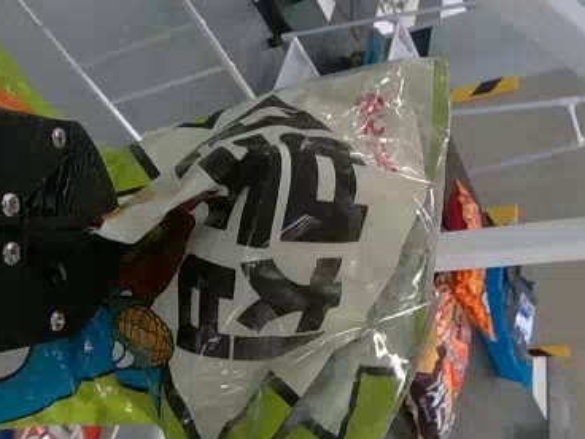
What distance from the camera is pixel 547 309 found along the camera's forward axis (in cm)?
205.4

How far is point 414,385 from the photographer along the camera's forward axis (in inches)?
39.27

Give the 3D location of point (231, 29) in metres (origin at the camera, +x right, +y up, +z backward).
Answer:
(-0.199, 0.628, -2.087)

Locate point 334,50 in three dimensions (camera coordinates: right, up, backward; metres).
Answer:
(0.183, 0.727, -2.685)

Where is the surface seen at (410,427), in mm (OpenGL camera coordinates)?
(202, -354, -1052)

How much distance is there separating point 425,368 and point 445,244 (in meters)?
0.717

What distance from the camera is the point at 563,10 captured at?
205 mm

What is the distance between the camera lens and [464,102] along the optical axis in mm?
2207

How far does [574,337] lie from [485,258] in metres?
2.074

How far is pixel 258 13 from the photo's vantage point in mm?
2249

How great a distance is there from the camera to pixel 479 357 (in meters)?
1.438

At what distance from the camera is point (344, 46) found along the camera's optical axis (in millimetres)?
2772

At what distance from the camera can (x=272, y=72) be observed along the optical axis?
2.289 metres

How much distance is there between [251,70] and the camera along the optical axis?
85.62 inches
